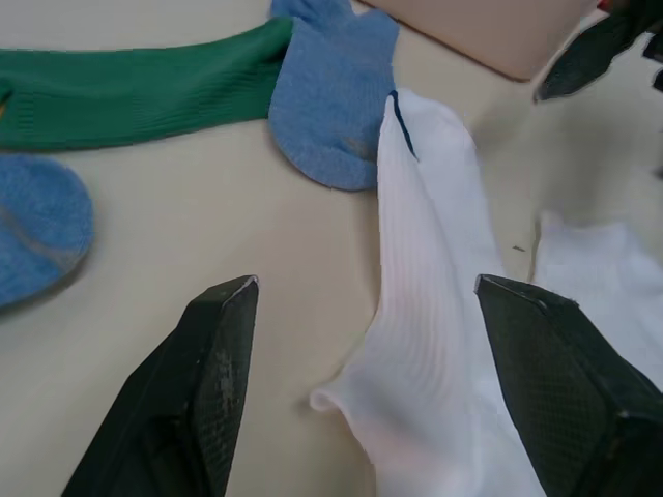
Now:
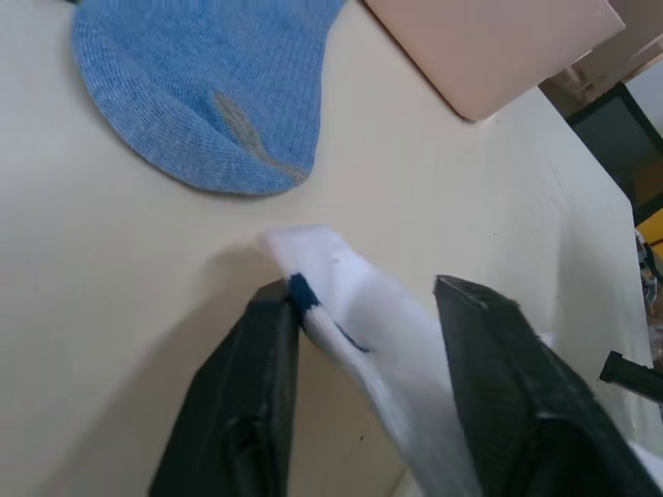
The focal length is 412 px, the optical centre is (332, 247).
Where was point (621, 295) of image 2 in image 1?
out of view
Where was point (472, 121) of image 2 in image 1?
[527, 79]
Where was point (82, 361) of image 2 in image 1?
[327, 287]
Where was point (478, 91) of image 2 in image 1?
[518, 55]
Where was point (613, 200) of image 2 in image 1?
out of view
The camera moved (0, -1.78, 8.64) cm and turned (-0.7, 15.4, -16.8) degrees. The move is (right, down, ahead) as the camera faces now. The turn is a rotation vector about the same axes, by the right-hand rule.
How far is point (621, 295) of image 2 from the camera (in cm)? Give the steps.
In image 1: out of view, so can't triangulate
Depth ≈ 35.7 cm
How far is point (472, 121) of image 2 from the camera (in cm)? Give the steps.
In image 1: (527, 79)
Lens distortion: small
With the camera's turn undone = (527, 79) rotated by (0.7, -15.4, 16.8) degrees = (442, 132)
Disparity in x = 442 - 472 = -30 px
Pixels from centre = 442 - 332 = 110 px
Depth = (focal length · move right - pixels from centre · move ahead) / disparity = (412 · 0 - 110 · 8.64) / (-30) = (0 - 950.4) / (-30) = -950.4 / (-30) = 31.7 cm
